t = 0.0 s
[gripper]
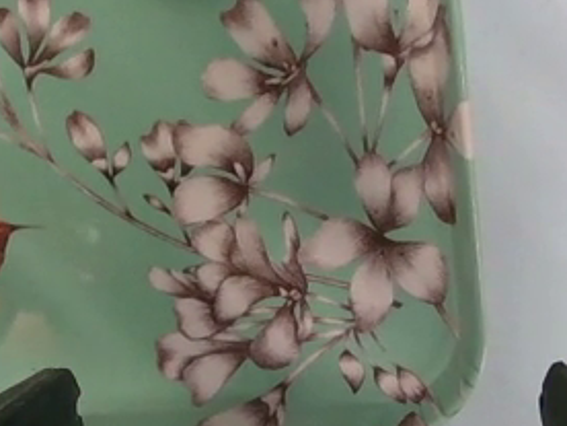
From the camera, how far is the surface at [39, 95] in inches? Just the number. 12.8
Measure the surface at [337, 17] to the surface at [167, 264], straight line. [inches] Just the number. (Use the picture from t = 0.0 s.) 4.6
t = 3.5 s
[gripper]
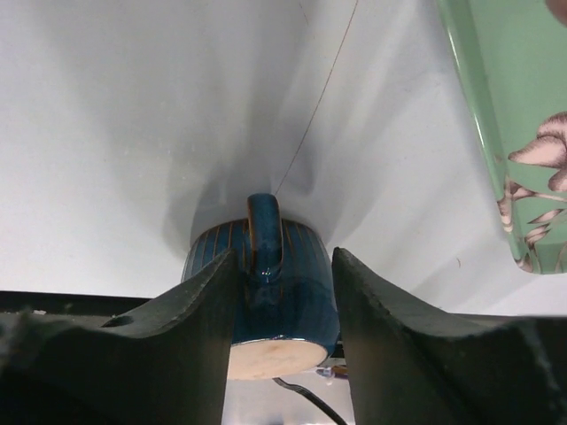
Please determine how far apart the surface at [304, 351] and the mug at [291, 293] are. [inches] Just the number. 1.3
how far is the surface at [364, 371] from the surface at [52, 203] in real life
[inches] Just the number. 6.1
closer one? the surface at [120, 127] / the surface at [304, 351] surface at [120, 127]
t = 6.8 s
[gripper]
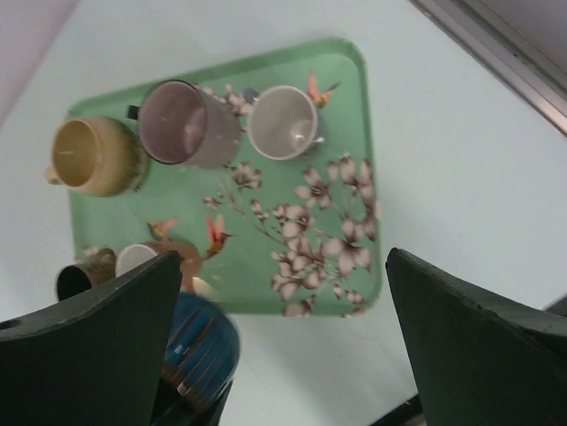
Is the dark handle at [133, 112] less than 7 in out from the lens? no
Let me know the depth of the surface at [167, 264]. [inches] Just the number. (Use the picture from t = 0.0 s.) 12.8
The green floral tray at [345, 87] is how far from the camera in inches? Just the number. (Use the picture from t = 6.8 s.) 15.6
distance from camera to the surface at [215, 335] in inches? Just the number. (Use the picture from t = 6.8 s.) 9.7
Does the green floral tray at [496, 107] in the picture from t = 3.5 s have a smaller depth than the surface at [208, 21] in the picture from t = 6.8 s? yes
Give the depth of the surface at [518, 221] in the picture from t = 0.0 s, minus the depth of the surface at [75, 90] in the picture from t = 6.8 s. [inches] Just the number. -9.7
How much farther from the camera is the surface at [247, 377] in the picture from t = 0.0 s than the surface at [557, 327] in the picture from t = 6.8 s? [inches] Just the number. 10.3
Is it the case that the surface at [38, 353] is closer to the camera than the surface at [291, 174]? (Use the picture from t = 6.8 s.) yes
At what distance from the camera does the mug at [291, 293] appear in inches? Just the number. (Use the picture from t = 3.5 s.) 6.2
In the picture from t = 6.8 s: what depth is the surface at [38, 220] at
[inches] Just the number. 22.8
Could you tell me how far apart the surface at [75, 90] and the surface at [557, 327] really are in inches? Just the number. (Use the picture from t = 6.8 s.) 24.9
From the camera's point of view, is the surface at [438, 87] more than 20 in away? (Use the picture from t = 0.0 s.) no
